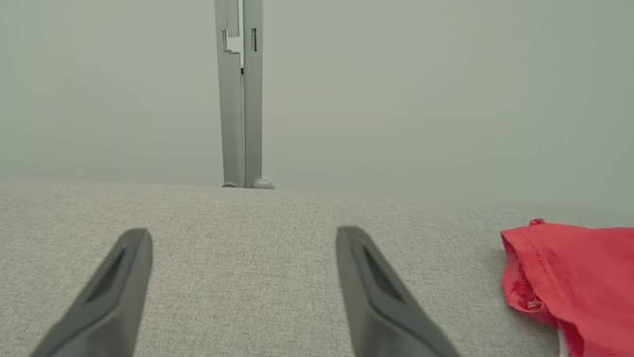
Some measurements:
<question>Guess how far point (334, 186) is from the lens.
a: 33.6 inches b: 16.1 inches c: 7.7 inches</question>
<answer>a</answer>
<question>distance from camera to point (35, 230)?
a: 15.3 inches b: 7.2 inches</question>
<answer>a</answer>
<question>Of point (613, 305) and point (91, 231), which has the smaller depth?
a: point (91, 231) b: point (613, 305)</question>
<answer>b</answer>
<question>From this vantage point, how far off is point (329, 73)?
a: 30.8 inches b: 56.6 inches c: 104.1 inches d: 16.8 inches</question>
<answer>a</answer>
<question>Tell me whether point (292, 167) is closer to the camera than point (578, 218).
a: No b: Yes</question>
<answer>a</answer>
